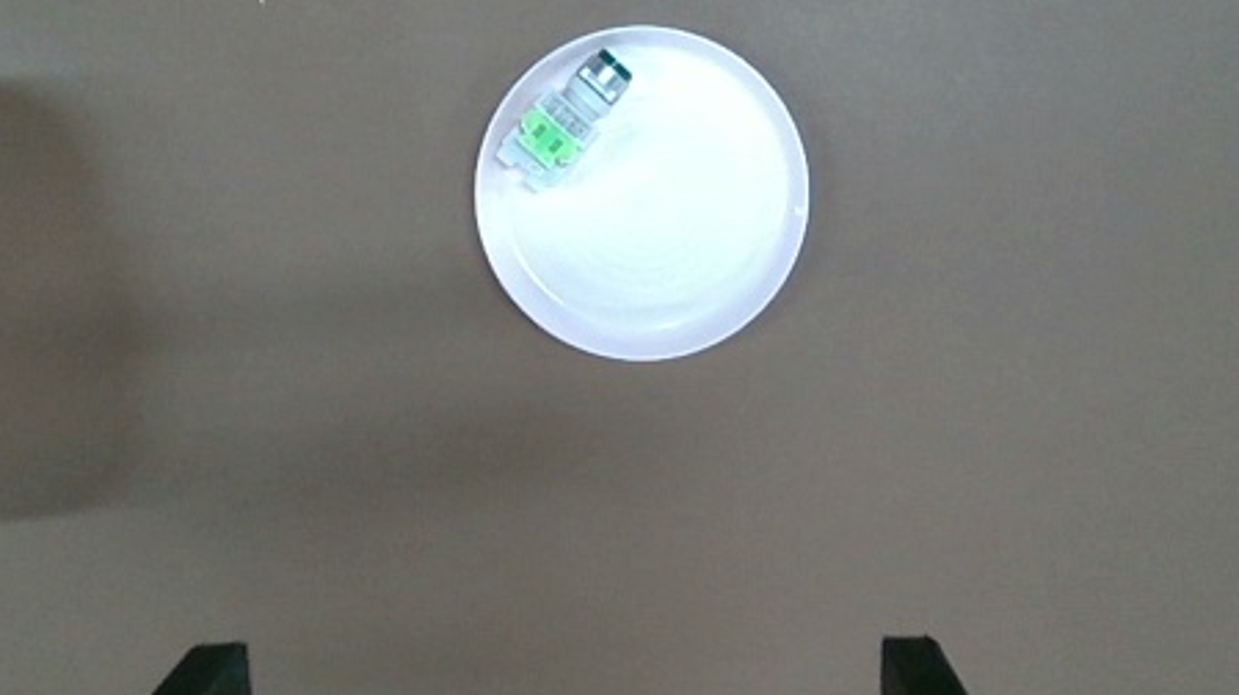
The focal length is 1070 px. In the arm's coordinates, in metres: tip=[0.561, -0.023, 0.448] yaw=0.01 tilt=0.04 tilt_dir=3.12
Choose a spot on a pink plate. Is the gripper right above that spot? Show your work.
Pink plate: pixel (677, 252)
Going straight down, the gripper lands at: (643, 286)
Error right in the image ≈ 0.019 m
Error up in the image ≈ 0.019 m
Image right, in the arm's axes = (cos(yaw), sin(yaw)) = (cos(0.01), sin(0.01)) = (1.000, 0.010)
Image up, in the arm's axes = (-sin(yaw), cos(yaw)) = (-0.010, 1.000)
Move = error right × image right + error up × image up = 0.019 × (1.000, 0.010) + 0.019 × (-0.010, 1.000) = (0.019, 0.019) m
Goal = tip + move = (0.561, -0.023) + (0.019, 0.019) = (0.580, -0.004) m
Distance to move = √(0.019² + 0.019²) = 0.027 m
Lined up (within 0.02 m)? 0.027 ≥ 0.02, so no
